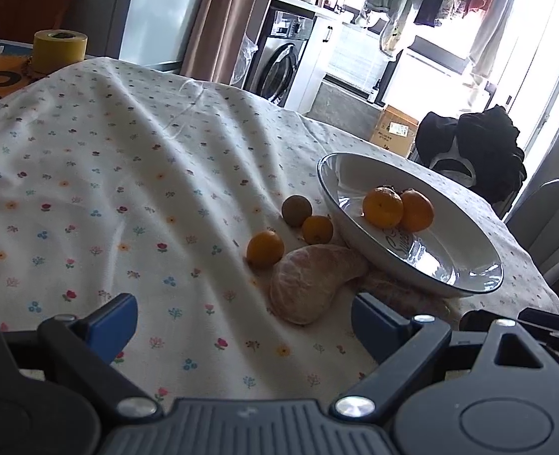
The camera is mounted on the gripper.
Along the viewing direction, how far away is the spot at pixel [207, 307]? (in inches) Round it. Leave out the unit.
8
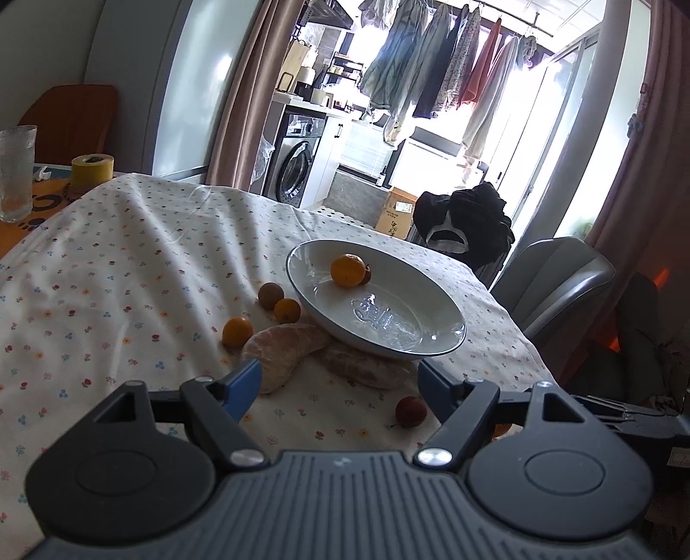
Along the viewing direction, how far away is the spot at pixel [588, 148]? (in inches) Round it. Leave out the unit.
37
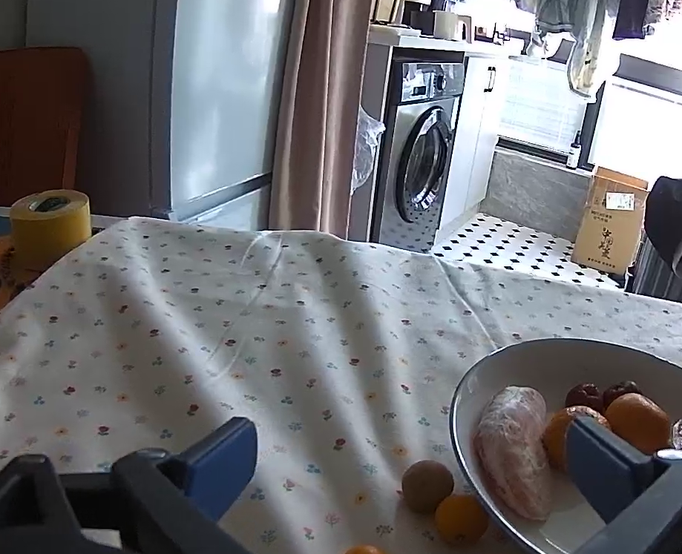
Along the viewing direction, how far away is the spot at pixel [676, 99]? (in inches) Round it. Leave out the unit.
85
